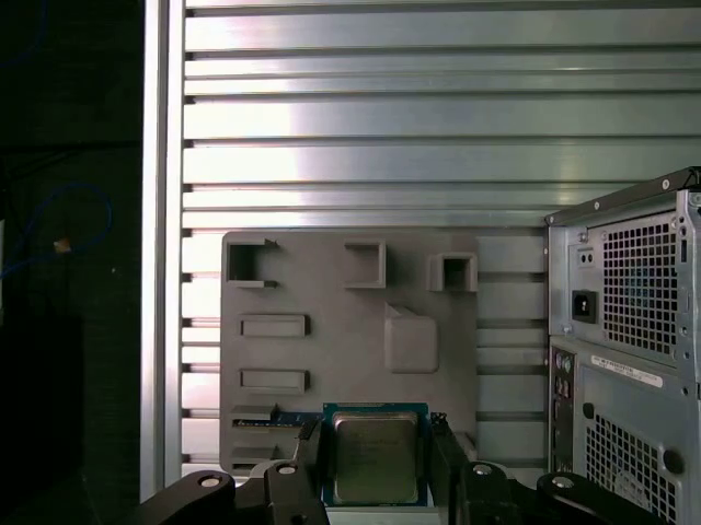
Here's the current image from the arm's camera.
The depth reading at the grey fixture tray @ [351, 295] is 36.9 centimetres.
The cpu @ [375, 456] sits 15.0 centimetres from the camera.
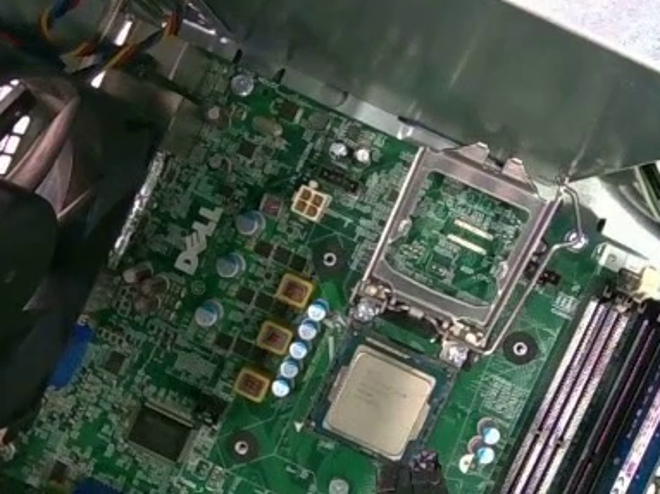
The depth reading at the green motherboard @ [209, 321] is 24.3 centimetres.
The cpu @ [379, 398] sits 24.1 centimetres from the camera.
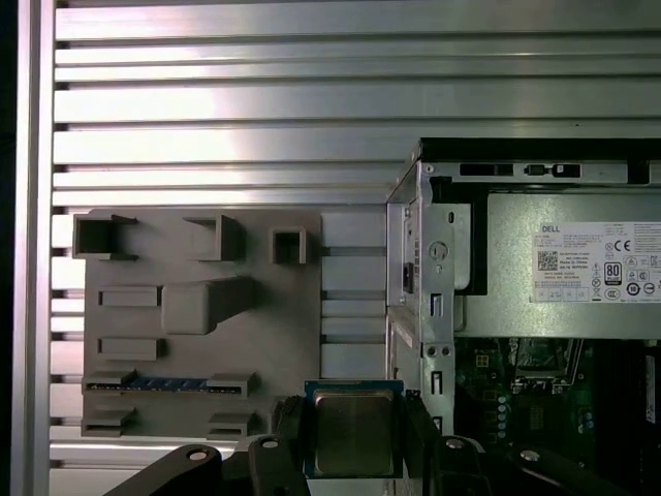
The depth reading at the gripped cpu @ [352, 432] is 14.8 centimetres.
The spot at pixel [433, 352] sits 20.0 centimetres from the camera.
